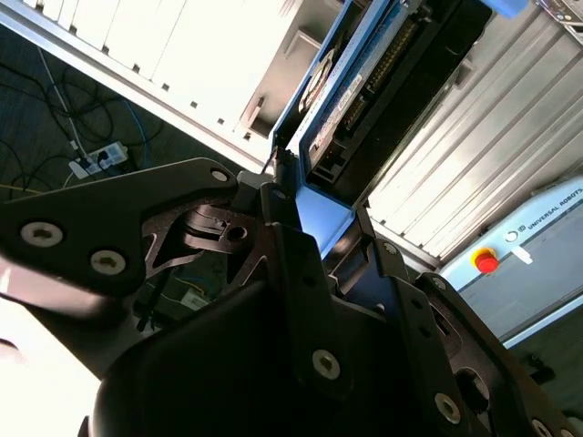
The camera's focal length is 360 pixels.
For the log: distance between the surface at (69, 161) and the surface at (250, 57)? It's about 125.6 centimeters.
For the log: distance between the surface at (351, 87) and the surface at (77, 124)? It's about 146.5 centimeters.
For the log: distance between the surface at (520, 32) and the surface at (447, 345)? It's about 45.3 centimeters.
